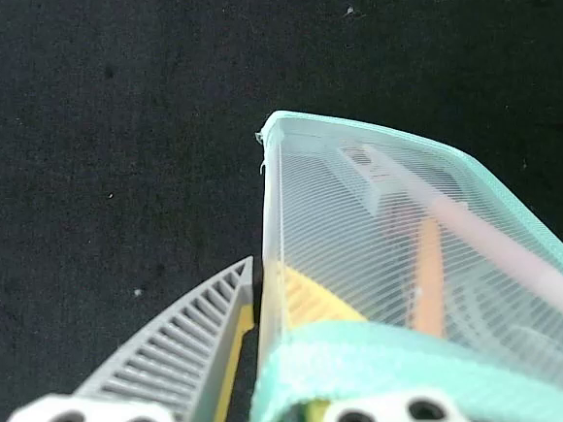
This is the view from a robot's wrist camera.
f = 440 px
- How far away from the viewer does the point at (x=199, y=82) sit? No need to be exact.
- It's roughly 19 cm from the lens.
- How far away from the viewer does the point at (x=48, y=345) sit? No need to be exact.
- It's roughly 21 cm from the lens.
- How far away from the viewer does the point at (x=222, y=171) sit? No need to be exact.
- It's roughly 20 cm from the lens.
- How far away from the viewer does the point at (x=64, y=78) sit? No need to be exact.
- It's roughly 19 cm from the lens.
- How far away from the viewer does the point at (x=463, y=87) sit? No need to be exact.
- It's roughly 19 cm from the lens.
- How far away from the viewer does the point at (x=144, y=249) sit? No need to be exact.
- It's roughly 21 cm from the lens.
